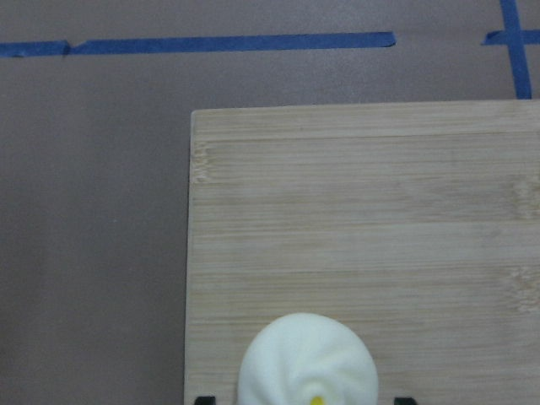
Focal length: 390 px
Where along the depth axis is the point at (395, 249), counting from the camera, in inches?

~7.5in.

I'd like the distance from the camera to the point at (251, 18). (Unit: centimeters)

~23.6cm.

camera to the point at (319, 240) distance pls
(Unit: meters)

~0.190m.

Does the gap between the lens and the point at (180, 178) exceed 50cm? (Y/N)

N.

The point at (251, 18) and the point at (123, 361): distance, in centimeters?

~20.5cm.

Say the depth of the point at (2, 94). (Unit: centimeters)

~22.6cm.

